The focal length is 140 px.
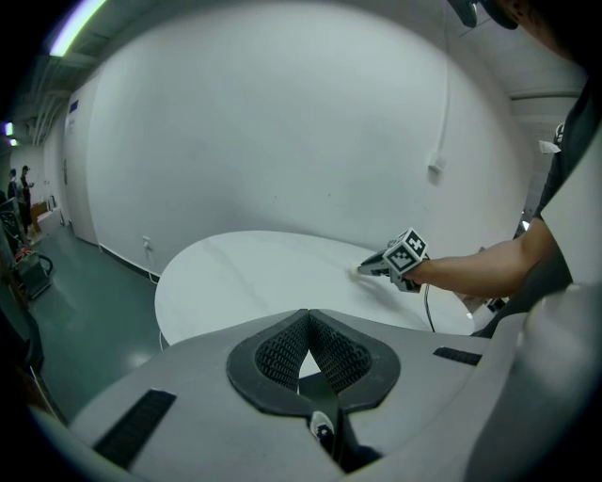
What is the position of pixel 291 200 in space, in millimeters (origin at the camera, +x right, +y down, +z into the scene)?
(-65, -190, 670)

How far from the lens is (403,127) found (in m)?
0.502

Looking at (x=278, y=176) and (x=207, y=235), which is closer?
(x=278, y=176)

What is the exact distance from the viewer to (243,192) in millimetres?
651

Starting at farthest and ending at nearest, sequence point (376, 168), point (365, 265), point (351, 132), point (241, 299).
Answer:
point (376, 168), point (351, 132), point (365, 265), point (241, 299)

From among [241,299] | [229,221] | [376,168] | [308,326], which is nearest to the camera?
[308,326]

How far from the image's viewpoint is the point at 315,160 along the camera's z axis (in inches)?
23.40

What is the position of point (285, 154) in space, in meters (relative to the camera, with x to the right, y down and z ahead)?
(-0.087, -0.386, 0.584)

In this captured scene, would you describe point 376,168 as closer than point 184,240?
Yes

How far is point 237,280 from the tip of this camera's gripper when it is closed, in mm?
303

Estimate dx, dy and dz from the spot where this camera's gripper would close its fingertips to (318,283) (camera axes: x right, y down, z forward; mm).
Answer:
(33, 78, 307)

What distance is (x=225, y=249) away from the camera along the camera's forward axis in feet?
1.463

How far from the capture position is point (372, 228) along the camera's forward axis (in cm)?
72.2

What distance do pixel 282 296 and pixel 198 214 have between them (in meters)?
0.710

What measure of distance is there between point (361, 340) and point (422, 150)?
0.919 meters

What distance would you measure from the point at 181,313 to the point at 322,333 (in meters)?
0.301

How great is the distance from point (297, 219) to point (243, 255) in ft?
1.141

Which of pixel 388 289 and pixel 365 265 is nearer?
pixel 365 265

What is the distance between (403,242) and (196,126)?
98.9cm

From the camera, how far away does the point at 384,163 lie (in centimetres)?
58.6

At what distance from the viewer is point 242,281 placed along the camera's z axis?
0.348m

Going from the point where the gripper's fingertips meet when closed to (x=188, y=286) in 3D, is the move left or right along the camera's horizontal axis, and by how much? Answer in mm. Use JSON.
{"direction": "left", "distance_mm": 283}

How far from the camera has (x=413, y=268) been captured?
0.291 m

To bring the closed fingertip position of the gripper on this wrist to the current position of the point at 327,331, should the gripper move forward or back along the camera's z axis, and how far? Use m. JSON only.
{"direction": "back", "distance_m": 0.031}

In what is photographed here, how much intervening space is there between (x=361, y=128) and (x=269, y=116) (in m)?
0.419

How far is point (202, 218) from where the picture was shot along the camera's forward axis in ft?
2.315

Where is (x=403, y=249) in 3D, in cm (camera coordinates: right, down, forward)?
(22.1, 2.0, 28.0)
